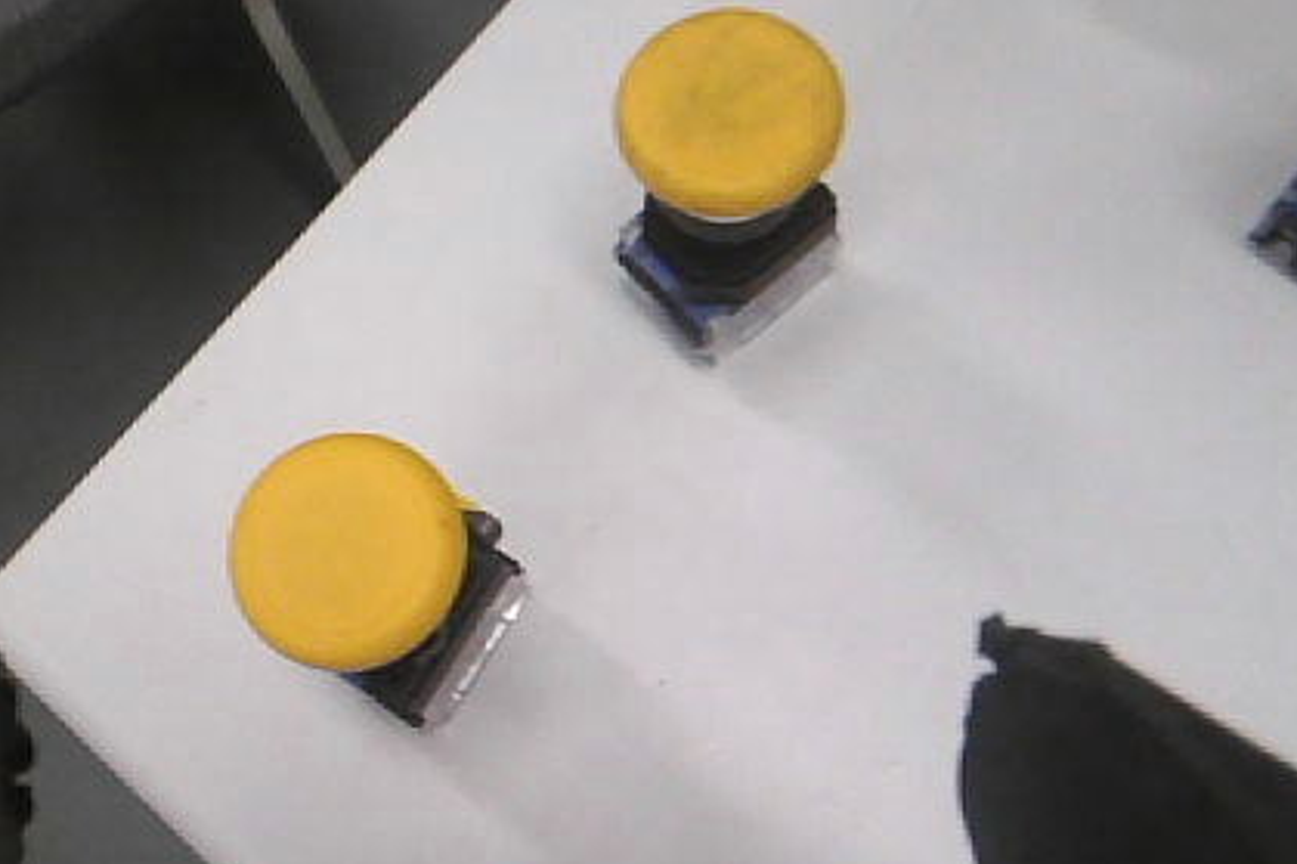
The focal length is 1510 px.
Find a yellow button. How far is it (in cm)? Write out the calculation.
Location: (728, 100)
Edge pixels: (617, 114), (843, 114)
Size in the image = 843 - 617 = 226 px
Physical size ≈ 3.7 cm
Depth = focal length * physical size / size in the image = 1510 * 3.7 / 226 = 24.7 cm
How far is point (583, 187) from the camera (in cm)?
33.6
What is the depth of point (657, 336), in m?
0.32
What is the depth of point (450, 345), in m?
0.33
